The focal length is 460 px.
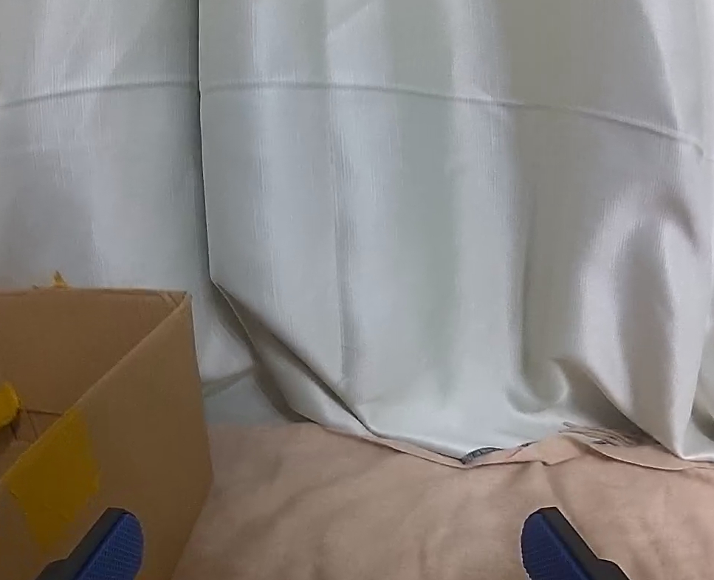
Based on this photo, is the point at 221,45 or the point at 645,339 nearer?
the point at 221,45

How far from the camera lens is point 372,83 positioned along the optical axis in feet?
0.933

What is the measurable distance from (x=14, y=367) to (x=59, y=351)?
0.220ft

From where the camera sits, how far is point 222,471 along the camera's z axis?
33.5 centimetres

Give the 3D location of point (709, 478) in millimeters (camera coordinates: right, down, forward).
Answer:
(335, 153, 303)

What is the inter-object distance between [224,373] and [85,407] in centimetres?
23.2

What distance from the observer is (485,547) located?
10.44 inches

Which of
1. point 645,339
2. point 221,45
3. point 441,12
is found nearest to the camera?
point 221,45

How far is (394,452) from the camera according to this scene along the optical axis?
14.25 inches

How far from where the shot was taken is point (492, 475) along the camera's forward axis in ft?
1.094

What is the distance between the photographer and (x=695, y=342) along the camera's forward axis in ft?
0.979

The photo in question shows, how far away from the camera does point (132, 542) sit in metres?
0.084

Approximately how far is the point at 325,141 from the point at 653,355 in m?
0.299

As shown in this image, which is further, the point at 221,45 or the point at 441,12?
the point at 441,12

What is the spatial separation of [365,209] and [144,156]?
6.21 inches

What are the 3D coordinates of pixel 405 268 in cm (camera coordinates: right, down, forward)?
(3.7, -1.6, 34.3)

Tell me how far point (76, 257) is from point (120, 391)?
15.4 cm

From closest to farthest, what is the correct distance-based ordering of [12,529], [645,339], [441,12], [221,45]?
[12,529] → [221,45] → [441,12] → [645,339]

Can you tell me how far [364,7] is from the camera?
0.262 m

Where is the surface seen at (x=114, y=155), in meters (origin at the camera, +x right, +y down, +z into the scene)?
(-0.158, -0.098, 0.267)

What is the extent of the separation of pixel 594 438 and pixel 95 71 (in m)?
0.512

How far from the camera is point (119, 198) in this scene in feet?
0.923

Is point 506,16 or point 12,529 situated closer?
point 12,529
